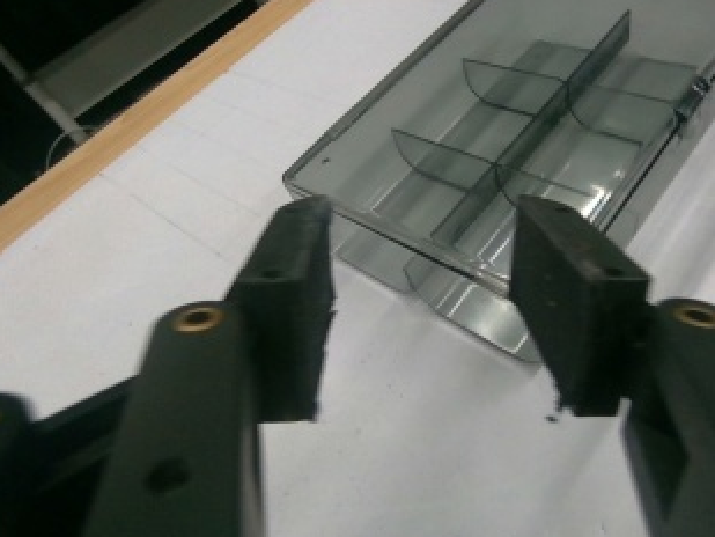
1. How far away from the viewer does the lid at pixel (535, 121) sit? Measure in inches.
Around 8.8 inches
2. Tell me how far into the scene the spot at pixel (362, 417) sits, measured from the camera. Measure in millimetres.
Around 187 millimetres
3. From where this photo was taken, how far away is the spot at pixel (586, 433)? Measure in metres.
Around 0.158 metres
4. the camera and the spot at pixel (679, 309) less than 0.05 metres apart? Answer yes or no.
No
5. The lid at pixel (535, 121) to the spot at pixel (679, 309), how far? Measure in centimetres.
Around 17.0 centimetres
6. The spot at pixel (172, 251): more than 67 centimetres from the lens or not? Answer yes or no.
No
